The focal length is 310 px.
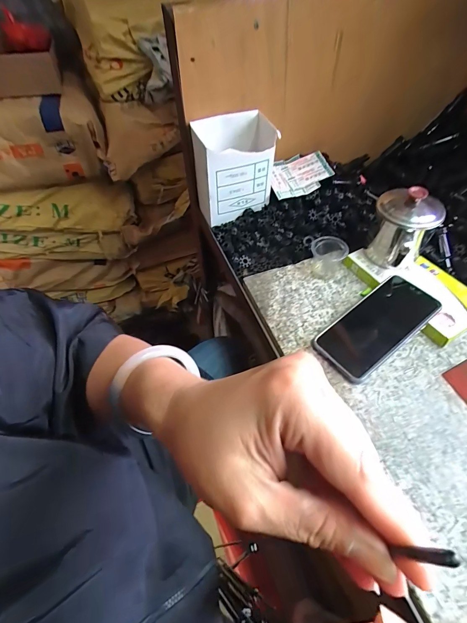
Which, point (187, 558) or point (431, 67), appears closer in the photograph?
point (187, 558)

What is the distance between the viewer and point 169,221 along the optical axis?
108.8 centimetres

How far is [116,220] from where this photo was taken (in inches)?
39.52

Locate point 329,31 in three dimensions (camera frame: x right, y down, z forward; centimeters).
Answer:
(14.1, -41.3, 46.0)

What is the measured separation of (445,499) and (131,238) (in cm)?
100.3

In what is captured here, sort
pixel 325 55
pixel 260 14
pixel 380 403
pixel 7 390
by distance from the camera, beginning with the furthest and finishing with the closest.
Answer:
pixel 325 55, pixel 260 14, pixel 380 403, pixel 7 390

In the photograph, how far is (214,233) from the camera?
1.813 ft

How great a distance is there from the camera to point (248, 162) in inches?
19.21

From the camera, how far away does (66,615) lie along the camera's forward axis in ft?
0.579

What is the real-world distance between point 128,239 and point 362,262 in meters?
0.799

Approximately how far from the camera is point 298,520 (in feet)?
0.385

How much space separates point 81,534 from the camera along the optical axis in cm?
20.1

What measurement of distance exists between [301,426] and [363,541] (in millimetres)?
46

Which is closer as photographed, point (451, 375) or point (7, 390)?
point (7, 390)

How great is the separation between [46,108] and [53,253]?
476mm

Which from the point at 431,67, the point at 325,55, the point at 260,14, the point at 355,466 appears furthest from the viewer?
the point at 431,67

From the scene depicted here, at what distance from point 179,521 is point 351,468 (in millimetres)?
337

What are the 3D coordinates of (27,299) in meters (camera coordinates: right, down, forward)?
(-0.184, -0.011, 0.279)

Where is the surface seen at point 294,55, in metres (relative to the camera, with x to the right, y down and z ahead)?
(0.091, -0.384, 0.468)

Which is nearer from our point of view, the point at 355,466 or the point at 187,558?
the point at 355,466

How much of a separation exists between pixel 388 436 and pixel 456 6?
26.03 inches

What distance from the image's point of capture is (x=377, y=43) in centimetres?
50.4

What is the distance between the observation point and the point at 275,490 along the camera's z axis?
4.77 inches
